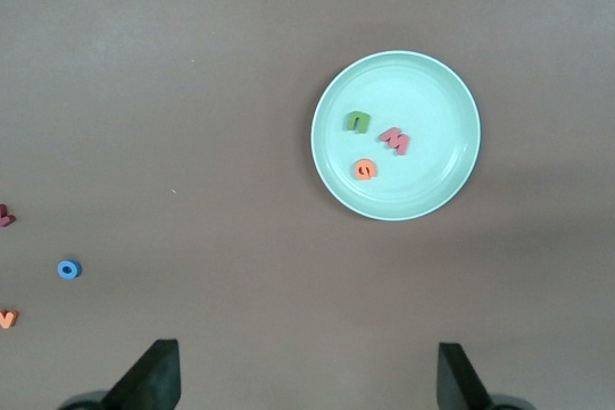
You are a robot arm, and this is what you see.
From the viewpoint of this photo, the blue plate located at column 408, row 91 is 51.8 centimetres away.
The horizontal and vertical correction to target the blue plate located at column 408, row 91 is 9.3 centimetres to the right and 13.7 centimetres up.
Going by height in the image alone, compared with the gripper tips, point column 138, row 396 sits lower.
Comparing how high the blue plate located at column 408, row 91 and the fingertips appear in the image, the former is higher.
